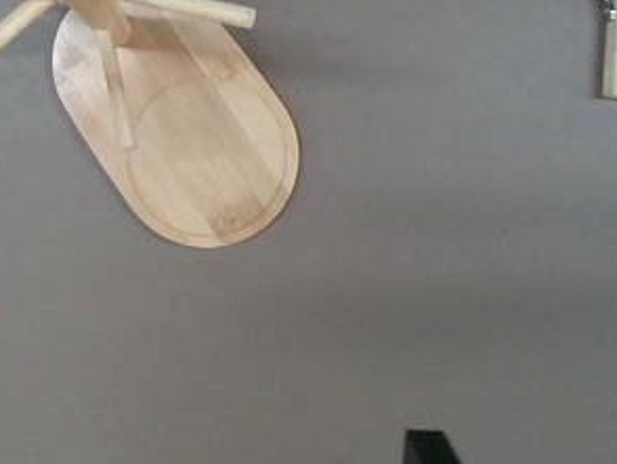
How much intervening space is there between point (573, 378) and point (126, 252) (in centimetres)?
36.8

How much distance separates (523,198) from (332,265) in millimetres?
159

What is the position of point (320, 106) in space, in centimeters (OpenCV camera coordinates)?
(0.8, -9.7, 62.3)

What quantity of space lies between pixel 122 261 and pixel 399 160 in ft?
0.744

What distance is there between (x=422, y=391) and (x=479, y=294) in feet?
0.289

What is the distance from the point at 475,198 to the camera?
65.2 cm

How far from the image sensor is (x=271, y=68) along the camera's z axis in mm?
614

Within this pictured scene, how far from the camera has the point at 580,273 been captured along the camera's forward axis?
2.210ft

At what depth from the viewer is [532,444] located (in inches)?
27.01

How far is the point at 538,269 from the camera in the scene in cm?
66.8

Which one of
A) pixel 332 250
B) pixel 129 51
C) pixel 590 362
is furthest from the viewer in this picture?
pixel 590 362

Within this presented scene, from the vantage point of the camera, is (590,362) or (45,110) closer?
(45,110)

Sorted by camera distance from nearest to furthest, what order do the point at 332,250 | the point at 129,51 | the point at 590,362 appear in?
the point at 129,51 → the point at 332,250 → the point at 590,362

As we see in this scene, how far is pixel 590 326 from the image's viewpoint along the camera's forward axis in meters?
0.681

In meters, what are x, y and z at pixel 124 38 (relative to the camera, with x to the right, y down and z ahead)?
(-0.134, -0.141, 0.577)

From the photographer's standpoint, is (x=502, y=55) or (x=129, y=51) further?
(x=502, y=55)

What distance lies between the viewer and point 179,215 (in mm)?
609

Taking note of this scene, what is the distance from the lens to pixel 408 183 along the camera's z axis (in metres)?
0.642

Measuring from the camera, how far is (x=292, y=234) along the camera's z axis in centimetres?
63.3

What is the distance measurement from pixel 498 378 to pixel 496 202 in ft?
0.460

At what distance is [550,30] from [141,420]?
17.28 inches

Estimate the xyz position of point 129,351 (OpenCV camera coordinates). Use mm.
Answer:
(-139, 92, 626)
